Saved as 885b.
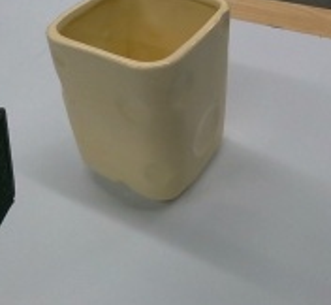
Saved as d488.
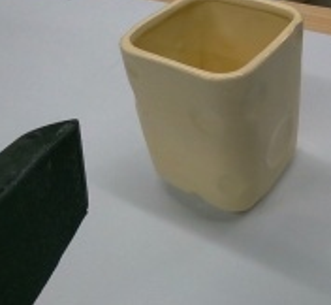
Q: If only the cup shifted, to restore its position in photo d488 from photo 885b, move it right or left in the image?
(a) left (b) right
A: b
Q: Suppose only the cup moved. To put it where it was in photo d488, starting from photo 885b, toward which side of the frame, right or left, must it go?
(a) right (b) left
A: a
